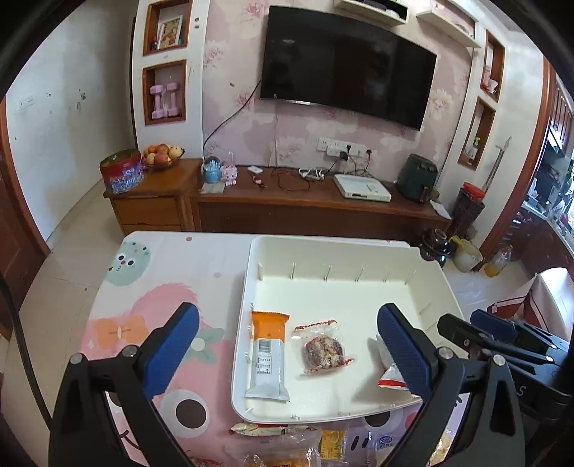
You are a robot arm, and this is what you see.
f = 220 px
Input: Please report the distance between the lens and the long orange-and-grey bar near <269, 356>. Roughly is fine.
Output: 0.25m or so.
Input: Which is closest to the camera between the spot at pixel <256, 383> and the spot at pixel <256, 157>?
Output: the spot at pixel <256, 383>
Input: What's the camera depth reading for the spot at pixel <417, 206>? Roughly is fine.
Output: 1.28m from the camera.
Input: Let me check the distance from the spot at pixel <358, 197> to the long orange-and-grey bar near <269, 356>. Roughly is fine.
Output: Close to 1.12m.
